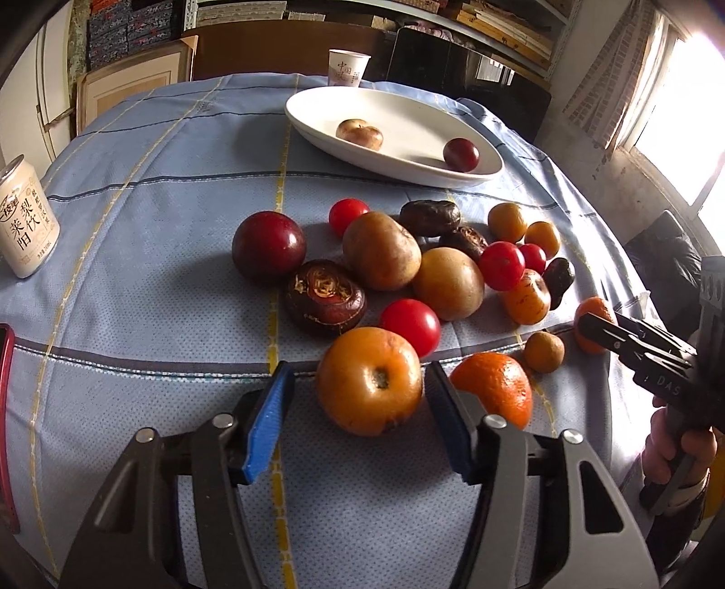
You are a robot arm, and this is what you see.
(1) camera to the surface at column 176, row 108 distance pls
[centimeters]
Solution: The range from the camera to the surface at column 176, row 108 is 28.4 cm.
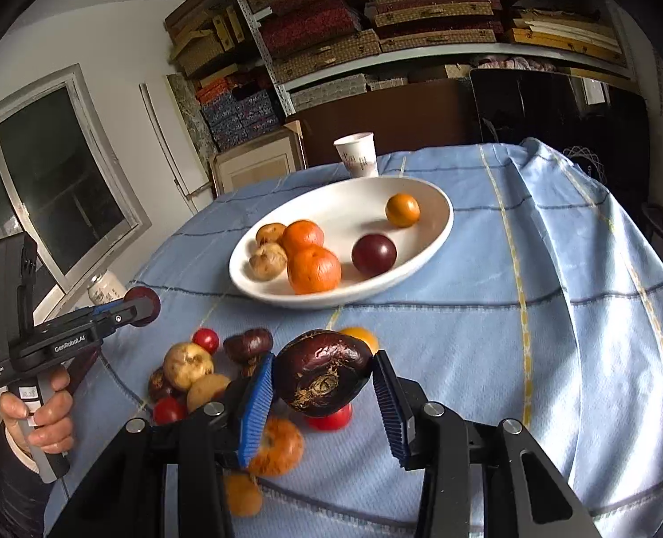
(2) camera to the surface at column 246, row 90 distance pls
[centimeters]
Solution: The range from the camera to the surface at column 246, row 90 is 139.0 cm.
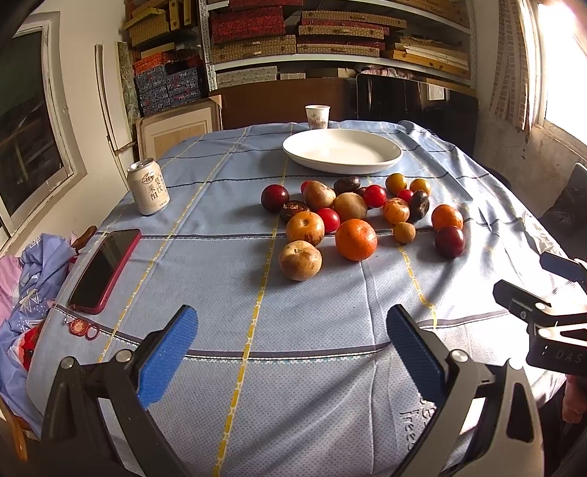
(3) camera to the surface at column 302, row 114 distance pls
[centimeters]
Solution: The range from the camera to the surface at column 302, row 114 is 133.5 cm.
